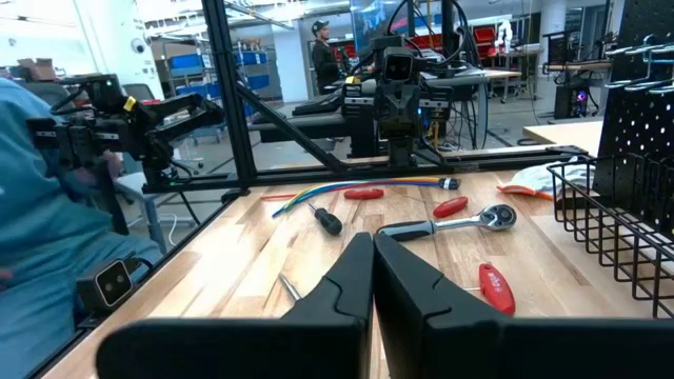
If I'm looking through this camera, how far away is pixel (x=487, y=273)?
about 0.37 meters

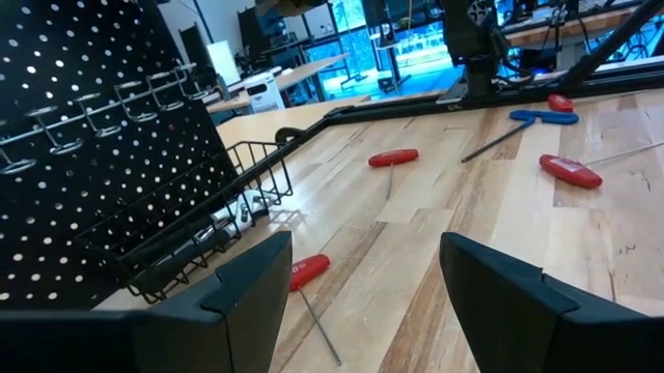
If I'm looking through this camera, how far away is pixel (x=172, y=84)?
about 0.44 meters

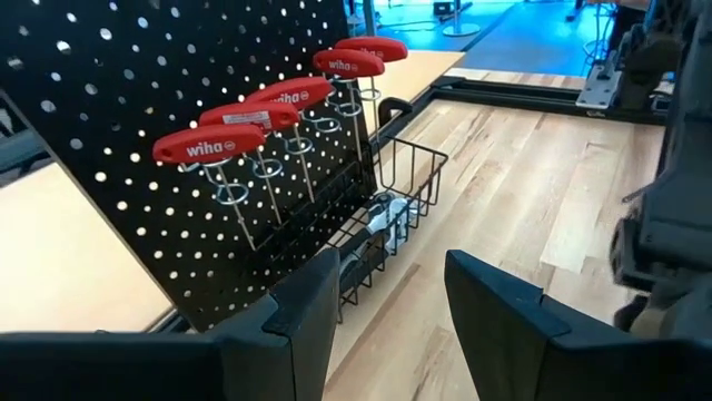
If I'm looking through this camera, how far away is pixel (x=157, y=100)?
about 0.26 meters

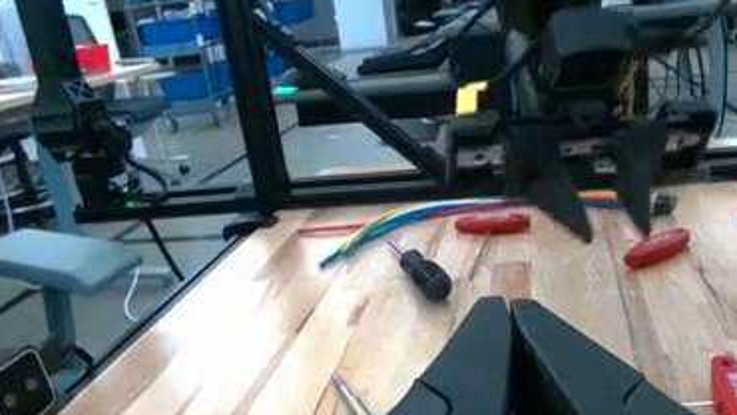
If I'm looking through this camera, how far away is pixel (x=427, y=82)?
about 1.17 meters

